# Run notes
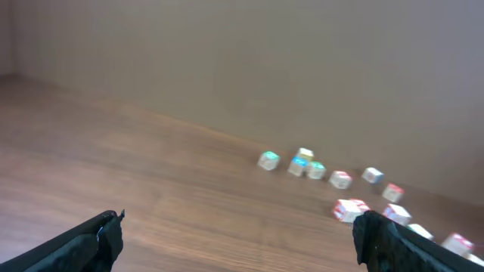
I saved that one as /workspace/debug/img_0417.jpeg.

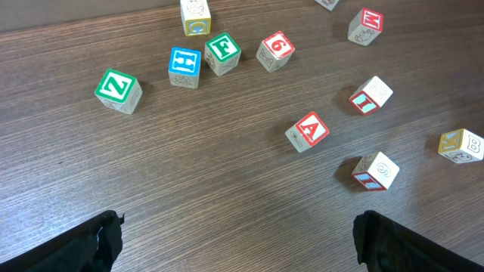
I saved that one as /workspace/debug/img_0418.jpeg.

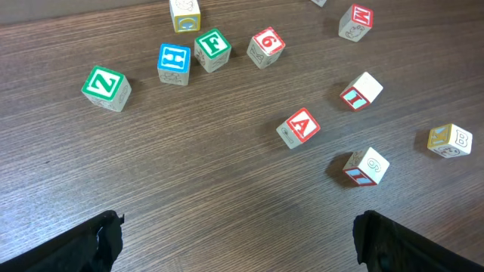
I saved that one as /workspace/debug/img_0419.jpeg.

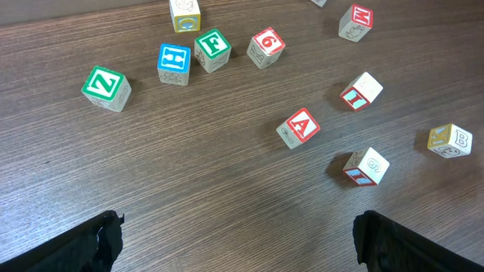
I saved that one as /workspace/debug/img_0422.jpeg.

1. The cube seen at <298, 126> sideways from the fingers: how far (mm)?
For the cube seen at <298, 126>: 58 millimetres right.
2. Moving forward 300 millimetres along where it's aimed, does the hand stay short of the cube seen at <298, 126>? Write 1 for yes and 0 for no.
0
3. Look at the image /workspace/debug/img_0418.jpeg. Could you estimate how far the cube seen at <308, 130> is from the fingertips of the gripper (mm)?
The gap is 182 millimetres.
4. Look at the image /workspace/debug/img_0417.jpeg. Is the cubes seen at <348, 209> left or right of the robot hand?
Right, as far as I can tell.
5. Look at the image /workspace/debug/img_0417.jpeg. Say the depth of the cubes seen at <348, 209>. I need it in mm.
The camera is 445 millimetres from the cubes seen at <348, 209>.
